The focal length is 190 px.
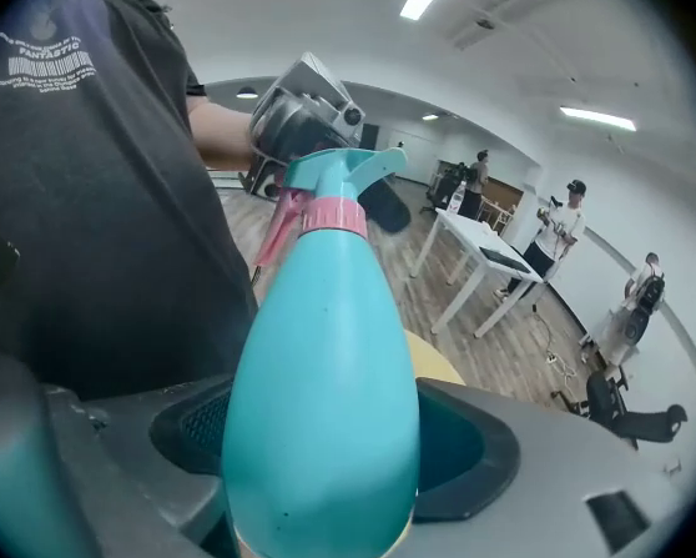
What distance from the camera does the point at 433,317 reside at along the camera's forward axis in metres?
1.704

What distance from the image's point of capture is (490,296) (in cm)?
223.4

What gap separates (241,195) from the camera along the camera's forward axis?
3170mm

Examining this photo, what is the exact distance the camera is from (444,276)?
2295 mm

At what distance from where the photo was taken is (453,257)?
277.8 cm

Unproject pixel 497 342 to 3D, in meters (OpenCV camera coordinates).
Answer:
(1.527, 0.635, 1.621)

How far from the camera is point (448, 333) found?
1595 mm

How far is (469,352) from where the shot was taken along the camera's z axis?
1.477 metres

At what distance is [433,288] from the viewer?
2040mm

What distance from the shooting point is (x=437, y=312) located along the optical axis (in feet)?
5.793
